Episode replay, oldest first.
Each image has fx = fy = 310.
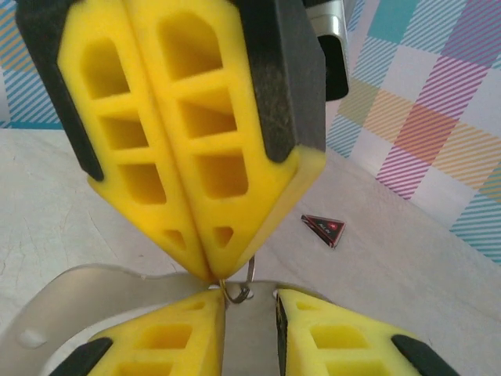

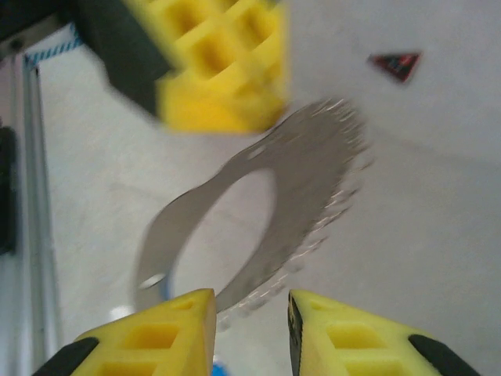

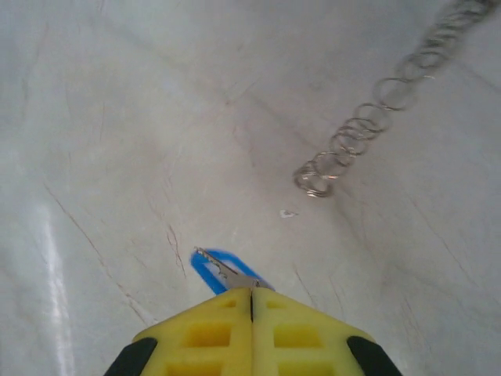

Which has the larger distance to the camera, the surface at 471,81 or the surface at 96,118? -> The surface at 471,81 is more distant.
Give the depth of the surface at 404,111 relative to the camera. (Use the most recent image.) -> The surface at 404,111 sits about 9.5 inches away.
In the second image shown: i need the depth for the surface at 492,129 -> The surface at 492,129 sits about 12.7 inches away.
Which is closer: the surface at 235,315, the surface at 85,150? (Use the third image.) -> The surface at 235,315 is the nearer one.
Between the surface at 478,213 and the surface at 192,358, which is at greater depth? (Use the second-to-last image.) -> I think the surface at 478,213.
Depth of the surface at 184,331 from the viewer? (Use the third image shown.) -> Depth: 2.7 inches.
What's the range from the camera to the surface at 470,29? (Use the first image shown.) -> Estimated at 19.6 inches.
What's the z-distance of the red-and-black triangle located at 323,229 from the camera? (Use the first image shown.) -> Maybe 16.9 inches.
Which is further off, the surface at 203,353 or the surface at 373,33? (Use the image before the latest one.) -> It would be the surface at 373,33.
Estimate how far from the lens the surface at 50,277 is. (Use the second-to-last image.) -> 11.6 inches, roughly.
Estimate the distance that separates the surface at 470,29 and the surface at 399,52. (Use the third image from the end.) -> 4.8 inches
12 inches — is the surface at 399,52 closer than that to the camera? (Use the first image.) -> no
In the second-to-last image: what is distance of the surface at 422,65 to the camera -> The depth is 15.4 inches.
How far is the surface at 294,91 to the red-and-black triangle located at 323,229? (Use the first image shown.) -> Looks like 15.7 inches.
